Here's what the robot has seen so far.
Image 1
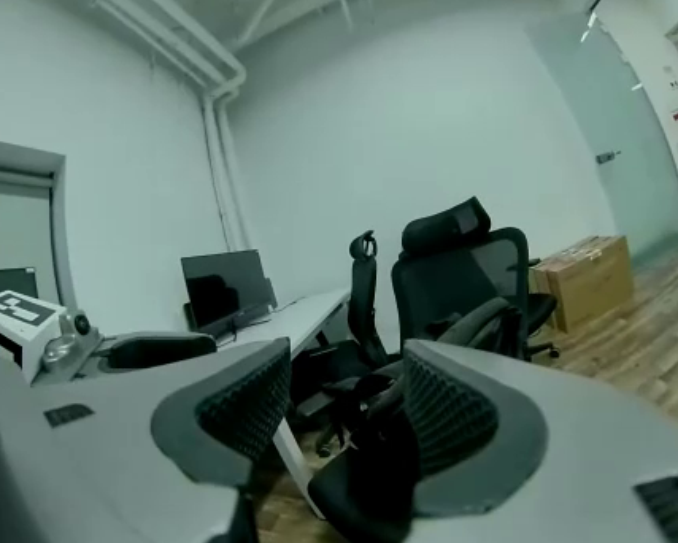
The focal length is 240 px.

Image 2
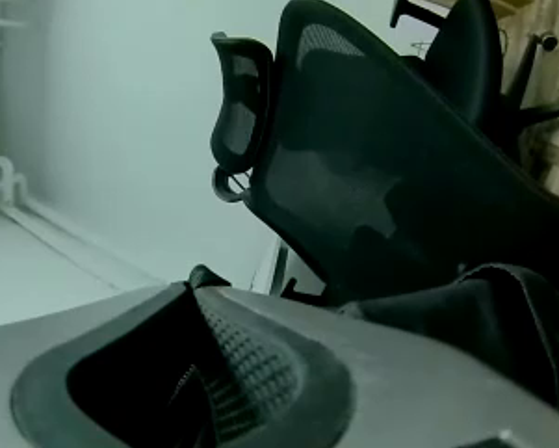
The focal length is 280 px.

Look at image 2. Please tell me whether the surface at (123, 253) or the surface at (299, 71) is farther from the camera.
the surface at (123, 253)

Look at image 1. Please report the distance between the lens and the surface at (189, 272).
3.5 feet

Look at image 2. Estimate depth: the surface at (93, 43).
4.2 feet

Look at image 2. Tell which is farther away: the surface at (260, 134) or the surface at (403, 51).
the surface at (403, 51)

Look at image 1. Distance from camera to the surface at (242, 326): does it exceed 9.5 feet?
no

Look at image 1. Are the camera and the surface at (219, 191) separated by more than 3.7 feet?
yes

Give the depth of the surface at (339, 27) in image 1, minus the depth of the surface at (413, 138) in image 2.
3.9 feet

